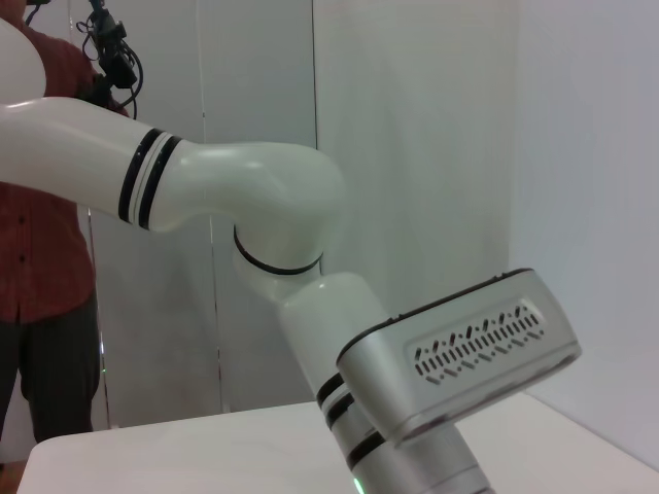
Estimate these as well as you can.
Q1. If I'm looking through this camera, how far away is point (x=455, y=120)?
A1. Maybe 1182 millimeters.

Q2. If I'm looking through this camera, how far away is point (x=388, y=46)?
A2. Maybe 1414 millimeters.

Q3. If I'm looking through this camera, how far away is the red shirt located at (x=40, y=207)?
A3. Maybe 1277 millimeters.

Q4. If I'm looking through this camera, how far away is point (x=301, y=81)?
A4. Maybe 1789 millimeters.

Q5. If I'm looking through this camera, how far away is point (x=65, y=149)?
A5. Maybe 386 millimeters.

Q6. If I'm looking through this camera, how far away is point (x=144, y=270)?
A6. Maybe 1754 millimeters.

